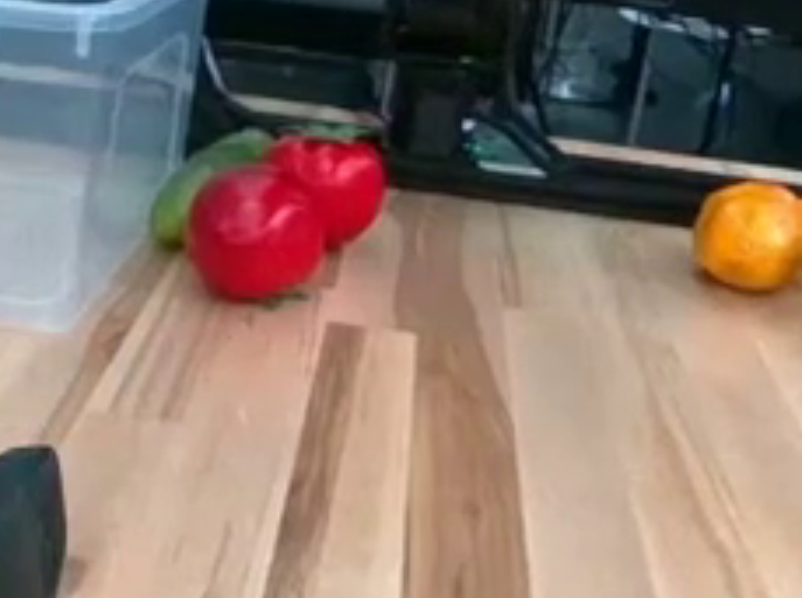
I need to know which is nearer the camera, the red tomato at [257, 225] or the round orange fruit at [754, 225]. the red tomato
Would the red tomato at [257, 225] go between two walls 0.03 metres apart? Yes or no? no
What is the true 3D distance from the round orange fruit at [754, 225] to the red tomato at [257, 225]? 29.2 centimetres
